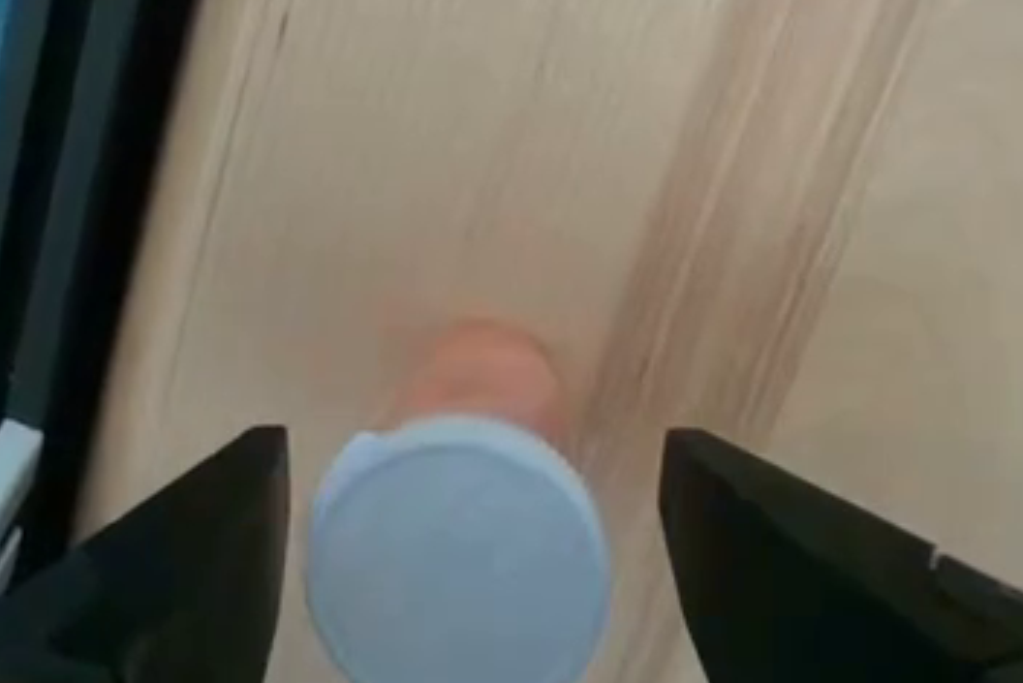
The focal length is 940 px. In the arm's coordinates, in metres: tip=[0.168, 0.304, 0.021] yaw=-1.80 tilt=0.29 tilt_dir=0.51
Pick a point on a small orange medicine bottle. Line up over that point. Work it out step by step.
Small orange medicine bottle: pixel (460, 562)
Spot straight below the gripper: (496, 450)
Error right in the image ≈ 0.001 m
Error up in the image ≈ 0.000 m
Image right, in the arm's axes = (cos(yaw), sin(yaw)) = (cos(-1.80), sin(-1.80)) = (-0.227, -0.974)
Image up, in the arm's axes = (-sin(yaw), cos(yaw)) = (0.974, -0.227)
Move = error right × image right + error up × image up = 0.001 × (-0.227, -0.974) + 0.000 × (0.974, -0.227) = (0.000, -0.001) m
New position = tip + move = (0.168, 0.304) + (0.000, -0.001) = (0.168, 0.303) m
Distance to move = √(0.000² + (-0.001)²) = 0.001 m
Already lined up (within 0.02 m)? 0.001 < 0.02, so yes
